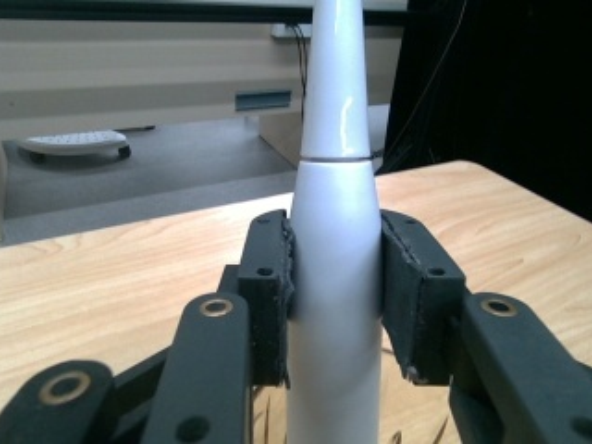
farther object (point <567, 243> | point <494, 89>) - point <494, 89>
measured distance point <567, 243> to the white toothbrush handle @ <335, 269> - 0.4 m
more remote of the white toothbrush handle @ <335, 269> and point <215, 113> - point <215, 113>
